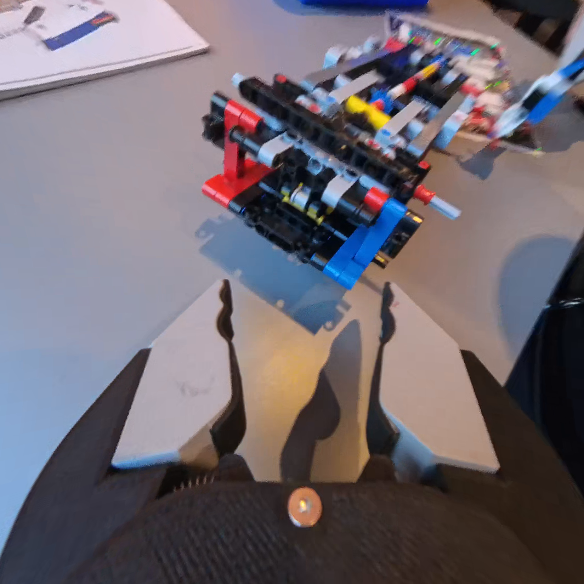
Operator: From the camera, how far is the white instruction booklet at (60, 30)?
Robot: About 0.246 m
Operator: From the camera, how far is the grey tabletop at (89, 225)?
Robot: About 0.180 m
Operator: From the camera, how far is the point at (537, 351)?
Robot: About 0.275 m
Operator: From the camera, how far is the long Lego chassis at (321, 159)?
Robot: About 0.125 m
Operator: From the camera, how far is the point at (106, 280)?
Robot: About 0.167 m
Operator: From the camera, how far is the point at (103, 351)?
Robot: About 0.150 m
